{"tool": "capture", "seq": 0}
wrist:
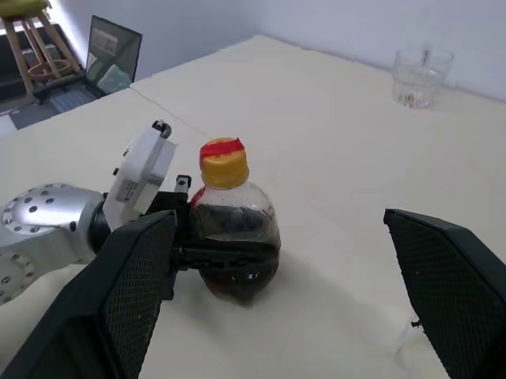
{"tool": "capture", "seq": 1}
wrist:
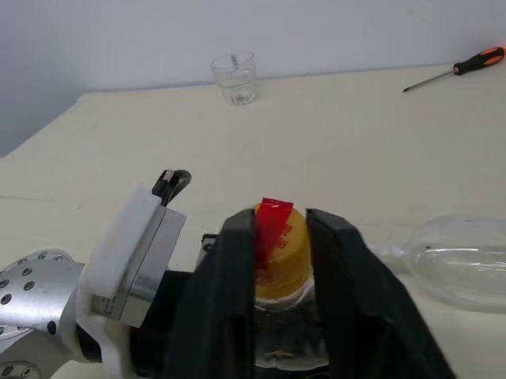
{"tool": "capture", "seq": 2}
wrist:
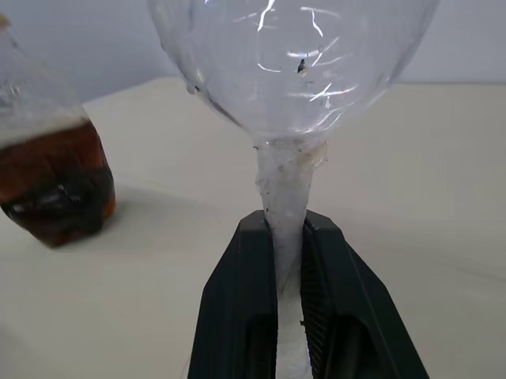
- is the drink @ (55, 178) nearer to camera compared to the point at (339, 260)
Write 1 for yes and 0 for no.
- 0
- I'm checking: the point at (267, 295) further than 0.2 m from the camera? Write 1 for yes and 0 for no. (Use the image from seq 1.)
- 0
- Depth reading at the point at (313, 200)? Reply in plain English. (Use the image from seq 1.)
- 0.376 m from the camera.
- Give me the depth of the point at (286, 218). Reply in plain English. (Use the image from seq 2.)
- It's roughly 0.079 m from the lens.
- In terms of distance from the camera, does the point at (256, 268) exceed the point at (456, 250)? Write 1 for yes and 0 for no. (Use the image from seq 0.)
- 1
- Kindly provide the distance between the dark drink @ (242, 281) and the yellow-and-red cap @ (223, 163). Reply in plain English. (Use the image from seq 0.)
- 0.099 m or so.
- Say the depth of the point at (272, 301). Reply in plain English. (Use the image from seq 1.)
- Close to 0.105 m.
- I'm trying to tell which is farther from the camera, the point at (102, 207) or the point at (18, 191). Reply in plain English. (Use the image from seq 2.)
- The point at (102, 207) is further.
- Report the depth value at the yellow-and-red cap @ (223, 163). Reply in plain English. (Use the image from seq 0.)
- Approximately 0.194 m.
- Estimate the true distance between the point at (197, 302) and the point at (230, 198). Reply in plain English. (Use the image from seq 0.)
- About 0.136 m apart.
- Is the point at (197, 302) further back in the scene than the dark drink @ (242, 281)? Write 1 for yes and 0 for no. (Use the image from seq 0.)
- 1
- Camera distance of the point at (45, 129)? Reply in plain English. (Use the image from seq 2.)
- I'd estimate 0.198 m.
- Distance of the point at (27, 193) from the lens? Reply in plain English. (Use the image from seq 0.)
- 0.248 m.
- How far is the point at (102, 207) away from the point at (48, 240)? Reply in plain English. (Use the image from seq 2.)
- Somewhere around 0.044 m.
